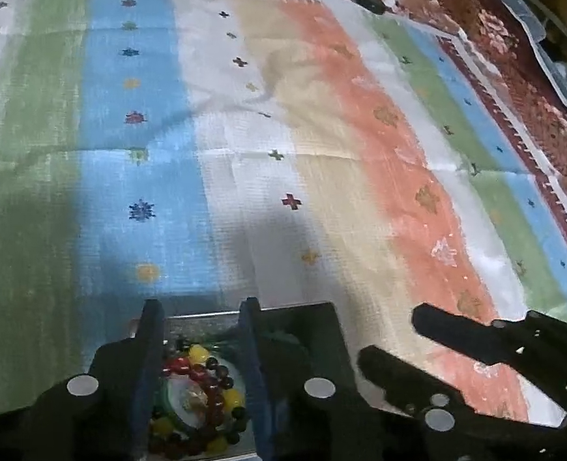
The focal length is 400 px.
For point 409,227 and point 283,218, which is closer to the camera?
point 283,218

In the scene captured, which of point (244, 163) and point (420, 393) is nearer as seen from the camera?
point (420, 393)

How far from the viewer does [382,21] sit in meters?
0.731

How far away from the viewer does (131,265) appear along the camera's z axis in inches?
11.88

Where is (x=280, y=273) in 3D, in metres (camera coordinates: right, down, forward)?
(-0.002, 0.037, 0.347)

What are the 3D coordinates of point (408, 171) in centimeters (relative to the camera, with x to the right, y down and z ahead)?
(16.0, -7.1, 48.7)

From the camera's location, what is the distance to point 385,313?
1.198 feet

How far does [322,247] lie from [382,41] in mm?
494

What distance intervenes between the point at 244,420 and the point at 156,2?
556 millimetres

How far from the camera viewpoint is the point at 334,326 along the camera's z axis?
0.880ft

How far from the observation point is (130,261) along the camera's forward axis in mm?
303

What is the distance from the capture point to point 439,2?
881 mm

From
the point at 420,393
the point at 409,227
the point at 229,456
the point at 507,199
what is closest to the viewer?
the point at 420,393

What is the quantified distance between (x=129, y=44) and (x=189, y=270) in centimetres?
31.3

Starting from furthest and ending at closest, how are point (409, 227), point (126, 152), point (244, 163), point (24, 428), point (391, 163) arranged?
1. point (391, 163)
2. point (409, 227)
3. point (244, 163)
4. point (126, 152)
5. point (24, 428)

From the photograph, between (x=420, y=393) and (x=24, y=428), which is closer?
(x=24, y=428)

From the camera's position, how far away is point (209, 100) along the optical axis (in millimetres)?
425

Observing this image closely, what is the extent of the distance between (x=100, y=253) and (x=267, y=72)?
32.5cm

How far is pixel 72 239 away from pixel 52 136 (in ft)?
0.391

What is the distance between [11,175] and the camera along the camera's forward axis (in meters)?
0.293

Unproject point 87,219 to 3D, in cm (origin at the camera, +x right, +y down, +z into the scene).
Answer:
(-16.2, -0.9, 30.5)

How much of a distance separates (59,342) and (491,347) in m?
0.271

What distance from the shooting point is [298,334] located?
0.264 metres
